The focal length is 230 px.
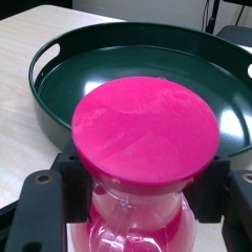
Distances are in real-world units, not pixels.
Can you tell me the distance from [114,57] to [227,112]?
0.202m

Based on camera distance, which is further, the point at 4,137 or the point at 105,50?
the point at 105,50

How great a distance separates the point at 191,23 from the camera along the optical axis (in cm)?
150.1

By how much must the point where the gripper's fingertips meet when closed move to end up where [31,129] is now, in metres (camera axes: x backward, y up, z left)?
(-0.142, 0.004, 0.111)

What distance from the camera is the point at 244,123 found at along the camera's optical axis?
0.287m

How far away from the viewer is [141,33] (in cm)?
41.3

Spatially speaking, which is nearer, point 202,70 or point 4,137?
point 4,137

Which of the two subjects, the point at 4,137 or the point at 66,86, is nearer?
the point at 4,137

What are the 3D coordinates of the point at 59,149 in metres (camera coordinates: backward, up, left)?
(-0.232, -0.024, 0.069)

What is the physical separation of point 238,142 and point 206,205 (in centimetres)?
20.7

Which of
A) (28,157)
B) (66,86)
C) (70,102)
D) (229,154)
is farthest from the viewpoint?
(66,86)

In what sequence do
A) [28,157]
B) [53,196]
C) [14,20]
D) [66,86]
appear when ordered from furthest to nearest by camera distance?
[14,20] > [66,86] > [28,157] > [53,196]

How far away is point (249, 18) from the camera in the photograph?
136.0cm

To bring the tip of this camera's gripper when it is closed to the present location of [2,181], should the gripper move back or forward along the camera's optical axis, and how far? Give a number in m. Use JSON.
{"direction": "forward", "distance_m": 0.091}

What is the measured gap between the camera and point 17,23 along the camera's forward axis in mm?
480

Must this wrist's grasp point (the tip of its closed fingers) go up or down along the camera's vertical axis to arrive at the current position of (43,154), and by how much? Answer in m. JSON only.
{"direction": "down", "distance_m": 0.021}

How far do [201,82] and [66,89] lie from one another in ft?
0.654

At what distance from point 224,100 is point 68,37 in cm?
24.9

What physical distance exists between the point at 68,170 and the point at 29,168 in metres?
0.162

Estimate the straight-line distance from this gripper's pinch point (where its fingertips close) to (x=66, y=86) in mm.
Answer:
230

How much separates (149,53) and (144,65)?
4.4 cm

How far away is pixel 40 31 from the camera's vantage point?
1.504 feet

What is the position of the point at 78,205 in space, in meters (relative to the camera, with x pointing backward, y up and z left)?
(-0.078, -0.028, 0.017)

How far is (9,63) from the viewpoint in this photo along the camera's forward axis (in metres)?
0.358

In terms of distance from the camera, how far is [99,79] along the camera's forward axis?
1.102 feet

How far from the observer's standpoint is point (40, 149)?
0.234m

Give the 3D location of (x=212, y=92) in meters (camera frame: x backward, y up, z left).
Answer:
(-0.331, 0.047, -0.123)
